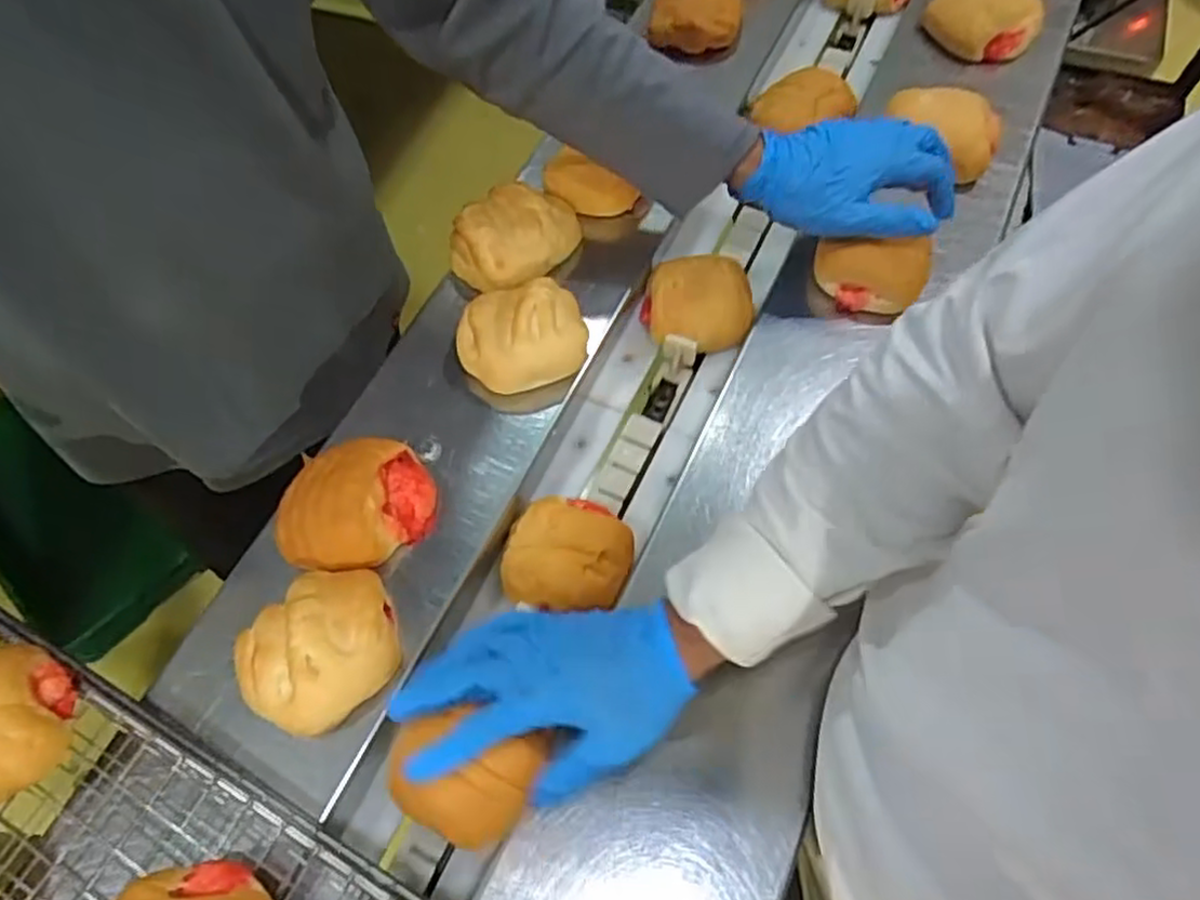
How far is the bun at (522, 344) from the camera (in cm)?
58.7
